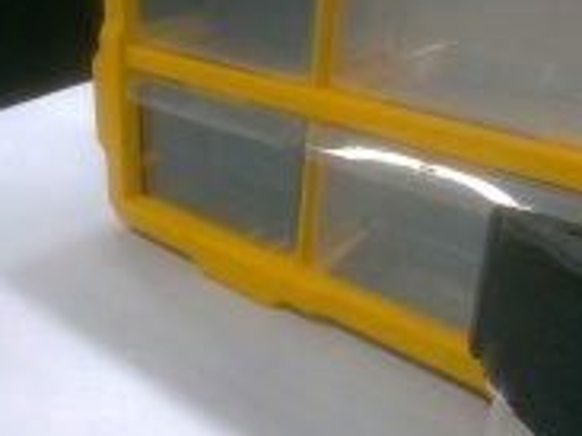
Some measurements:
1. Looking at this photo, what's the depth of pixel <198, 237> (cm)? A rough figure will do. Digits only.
39
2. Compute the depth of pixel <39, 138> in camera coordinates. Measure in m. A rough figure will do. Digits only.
0.55
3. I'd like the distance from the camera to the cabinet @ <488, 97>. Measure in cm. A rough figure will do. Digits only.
29
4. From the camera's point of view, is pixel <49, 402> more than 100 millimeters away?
Yep
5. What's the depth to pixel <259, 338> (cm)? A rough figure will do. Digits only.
35
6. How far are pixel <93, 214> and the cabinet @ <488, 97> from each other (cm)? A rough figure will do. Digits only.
26
